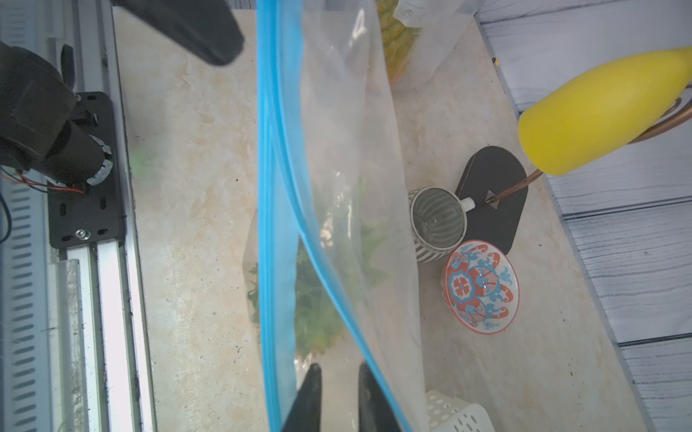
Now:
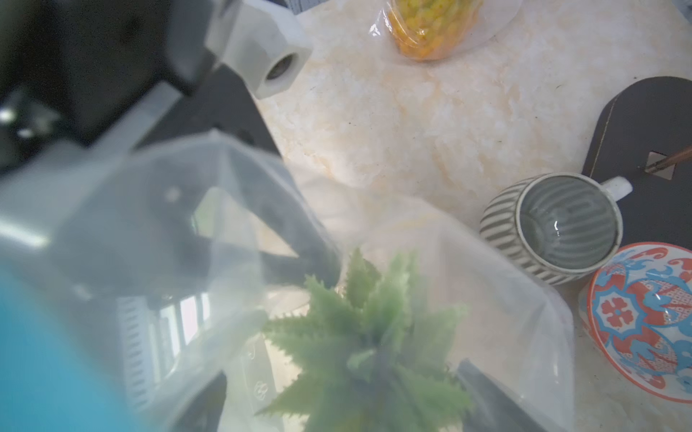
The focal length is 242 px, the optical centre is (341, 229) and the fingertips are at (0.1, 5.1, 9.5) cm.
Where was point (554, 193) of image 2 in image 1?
[436, 203]
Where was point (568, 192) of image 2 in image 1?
[443, 203]
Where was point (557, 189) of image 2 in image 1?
[437, 199]
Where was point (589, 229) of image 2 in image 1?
[451, 229]
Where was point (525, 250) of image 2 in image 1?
[414, 232]
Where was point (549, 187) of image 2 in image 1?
[433, 197]
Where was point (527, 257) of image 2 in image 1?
[414, 236]
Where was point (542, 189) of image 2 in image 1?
[428, 197]
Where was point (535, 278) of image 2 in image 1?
[418, 254]
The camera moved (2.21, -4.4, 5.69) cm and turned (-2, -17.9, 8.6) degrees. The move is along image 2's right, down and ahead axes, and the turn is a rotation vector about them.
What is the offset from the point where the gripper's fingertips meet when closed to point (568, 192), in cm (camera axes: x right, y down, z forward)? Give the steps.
Match in image 1: (443, 203)
Lens distortion: small
Corrected for the turn = (443, 203) rotated by (2, 17.9, -8.6) degrees = (543, 163)
Shift in y = 163 − 192 = -29 px
Pixels from centre = 163 − 229 = -66 px
Depth = (focal length × move down − pixels from centre × move ahead) ÷ shift = (242 × (-4.4) − (-66) × 5.69) ÷ (-29) = (-1064.8 − (-375.54)) ÷ (-29) = -689.26 ÷ (-29) = 23.8 cm
Right of the camera ≈ 22.3 cm
Down from the camera ≈ -3.4 cm
From the fingertips = (right, down, depth) − fingertips = (22.3, -3.4, 23.8) − (0.1, 5.1, 9.5) = (22.2, -8.5, 14.3) cm
Between the fingers? no
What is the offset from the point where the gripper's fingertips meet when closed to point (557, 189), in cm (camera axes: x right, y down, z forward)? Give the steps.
Match in image 1: (437, 199)
Lens distortion: small
Corrected for the turn = (437, 199) rotated by (2, 17.9, -8.6) degrees = (533, 160)
Shift in y = 160 − 189 = -29 px
Pixels from centre = 160 − 229 = -69 px
Depth = (focal length × move down − pixels from centre × move ahead) ÷ shift = (242 × (-4.4) − (-69) × 5.69) ÷ (-29) = (-1064.8 − (-392.61)) ÷ (-29) = -672.19 ÷ (-29) = 23.2 cm
Right of the camera ≈ 20.7 cm
Down from the camera ≈ -3.6 cm
From the fingertips = (right, down, depth) − fingertips = (20.7, -3.6, 23.2) − (0.1, 5.1, 9.5) = (20.6, -8.7, 13.7) cm
Between the fingers? no
